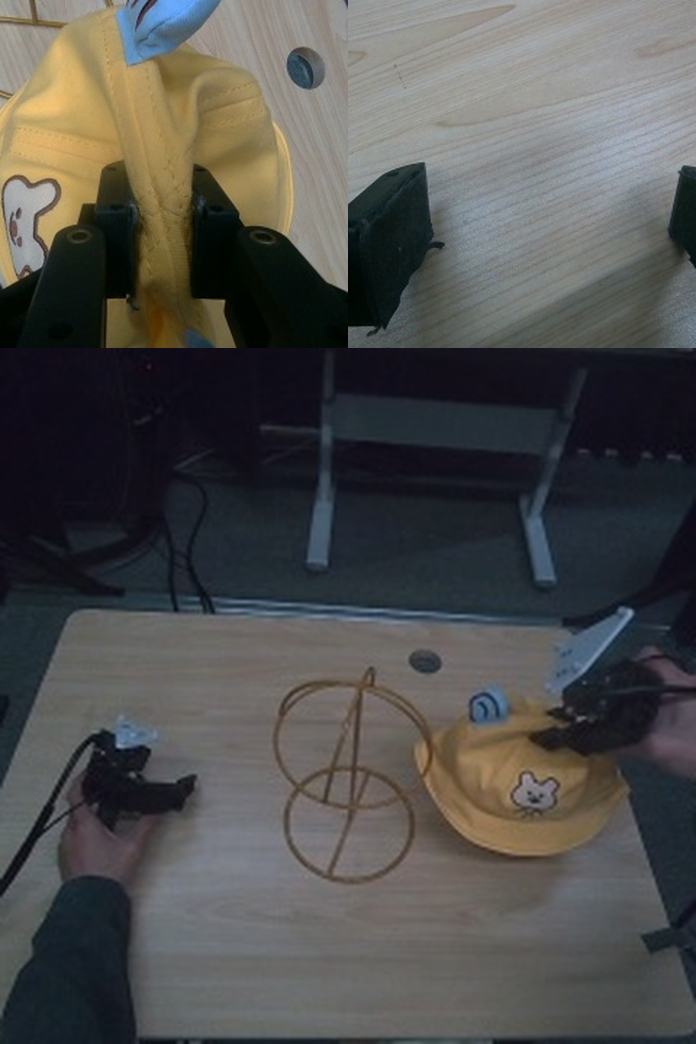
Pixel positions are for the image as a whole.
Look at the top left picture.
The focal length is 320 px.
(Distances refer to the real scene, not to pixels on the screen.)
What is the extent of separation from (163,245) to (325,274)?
0.337 metres

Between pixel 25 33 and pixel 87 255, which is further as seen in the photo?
pixel 25 33

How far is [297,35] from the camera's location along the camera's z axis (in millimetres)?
388

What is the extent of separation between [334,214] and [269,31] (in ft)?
0.707

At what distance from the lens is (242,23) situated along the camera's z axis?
1.191 feet

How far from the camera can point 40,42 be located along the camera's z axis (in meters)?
0.284

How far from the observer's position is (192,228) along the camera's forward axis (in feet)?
0.288

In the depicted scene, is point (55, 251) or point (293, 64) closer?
point (55, 251)

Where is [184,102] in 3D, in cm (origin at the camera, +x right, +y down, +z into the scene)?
(0.3, -2.3, 10.2)

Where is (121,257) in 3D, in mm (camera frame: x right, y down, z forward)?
(-13, 21, 78)

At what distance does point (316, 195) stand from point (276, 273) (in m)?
0.337

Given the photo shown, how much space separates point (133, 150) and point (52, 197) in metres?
0.045

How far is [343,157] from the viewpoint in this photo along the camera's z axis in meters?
0.391

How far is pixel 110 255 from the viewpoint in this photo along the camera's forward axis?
78 mm

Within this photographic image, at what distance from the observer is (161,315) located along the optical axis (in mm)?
87

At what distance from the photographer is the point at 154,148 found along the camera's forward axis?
0.286ft

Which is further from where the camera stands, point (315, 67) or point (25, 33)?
point (315, 67)
